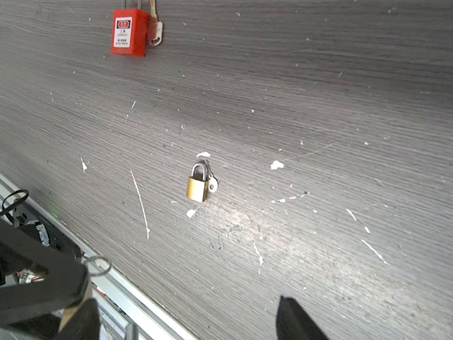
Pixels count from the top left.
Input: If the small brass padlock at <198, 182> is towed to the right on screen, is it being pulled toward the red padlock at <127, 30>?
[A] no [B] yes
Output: [A]
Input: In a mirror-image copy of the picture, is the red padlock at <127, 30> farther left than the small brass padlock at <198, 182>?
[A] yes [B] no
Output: [B]
